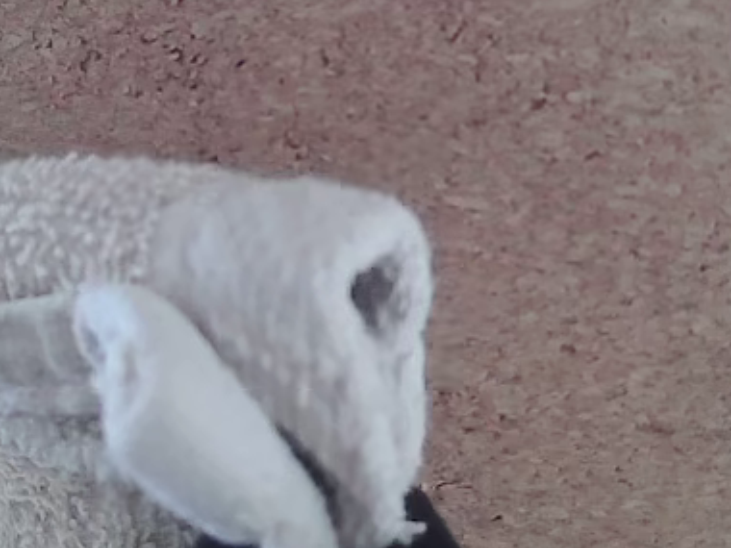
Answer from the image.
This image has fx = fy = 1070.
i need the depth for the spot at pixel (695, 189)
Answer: Close to 98 mm.
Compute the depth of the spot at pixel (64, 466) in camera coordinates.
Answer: Roughly 106 mm from the viewpoint.
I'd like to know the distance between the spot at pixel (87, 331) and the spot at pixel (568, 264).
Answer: They're about 46 mm apart.
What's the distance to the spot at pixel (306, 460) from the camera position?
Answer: 85 mm, roughly.
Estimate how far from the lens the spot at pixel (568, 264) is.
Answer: The camera is 103 mm from the spot at pixel (568, 264).
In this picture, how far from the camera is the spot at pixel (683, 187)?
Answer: About 98 mm from the camera.
